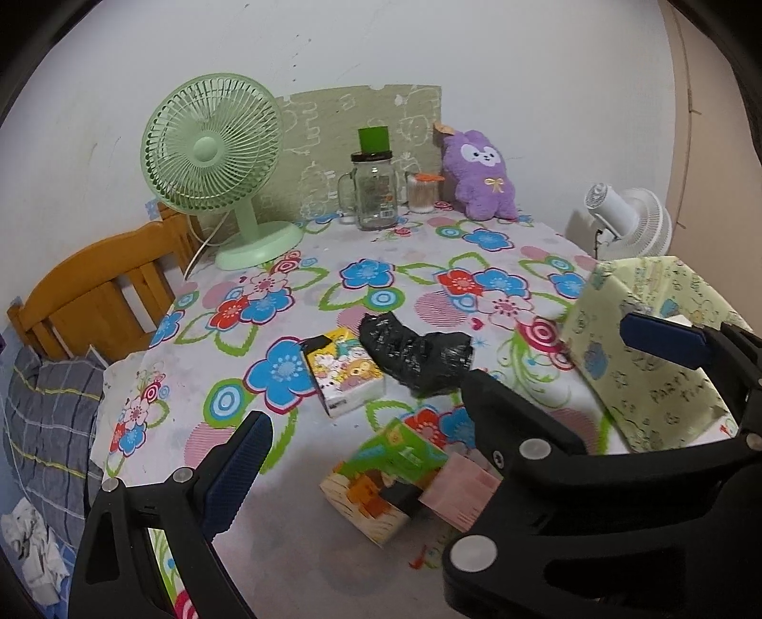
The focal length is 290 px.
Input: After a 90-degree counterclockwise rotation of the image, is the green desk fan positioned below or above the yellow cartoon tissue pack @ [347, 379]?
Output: below
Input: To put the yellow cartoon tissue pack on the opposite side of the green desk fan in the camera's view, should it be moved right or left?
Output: left
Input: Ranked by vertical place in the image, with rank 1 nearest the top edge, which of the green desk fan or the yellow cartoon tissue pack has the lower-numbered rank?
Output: the green desk fan
